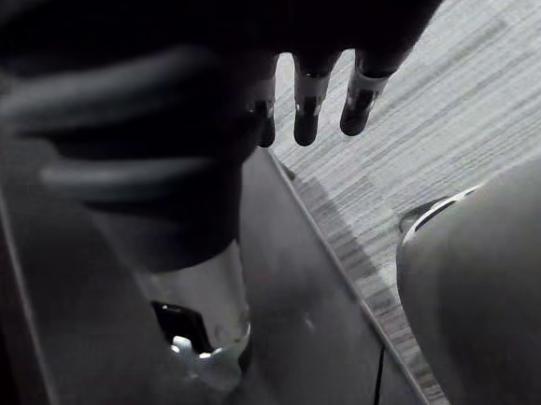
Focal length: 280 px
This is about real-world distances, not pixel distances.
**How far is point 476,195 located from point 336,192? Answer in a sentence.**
The 3D distance between point 476,195 and point 336,192 comes to 19.6 inches.

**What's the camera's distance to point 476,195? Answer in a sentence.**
The distance between the camera and point 476,195 comes out to 6.2 inches.

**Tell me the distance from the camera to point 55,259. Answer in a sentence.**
Point 55,259 is at a depth of 3.7 inches.

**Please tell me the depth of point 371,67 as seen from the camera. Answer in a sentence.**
By my estimate, point 371,67 is 4.1 inches from the camera.

